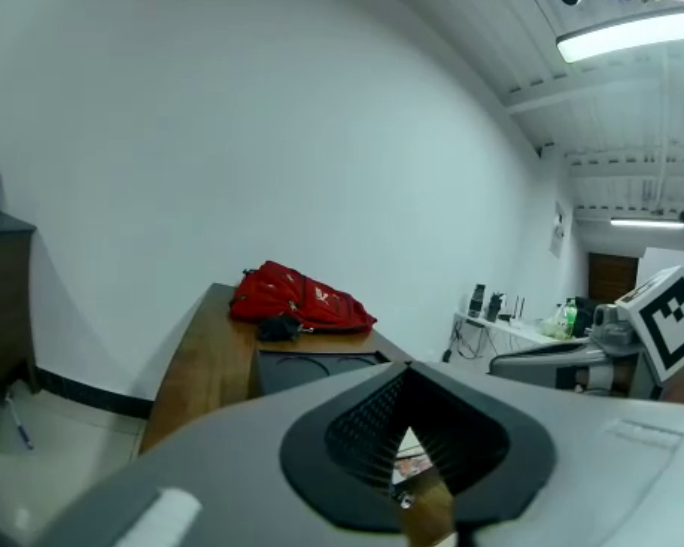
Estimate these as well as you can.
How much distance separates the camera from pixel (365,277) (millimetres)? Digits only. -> 1161
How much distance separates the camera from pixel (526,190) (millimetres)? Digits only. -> 1744
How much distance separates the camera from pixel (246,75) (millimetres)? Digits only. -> 759
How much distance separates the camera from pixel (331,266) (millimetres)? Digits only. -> 1079
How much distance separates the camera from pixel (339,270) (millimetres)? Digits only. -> 1097
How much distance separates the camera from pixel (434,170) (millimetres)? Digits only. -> 1211
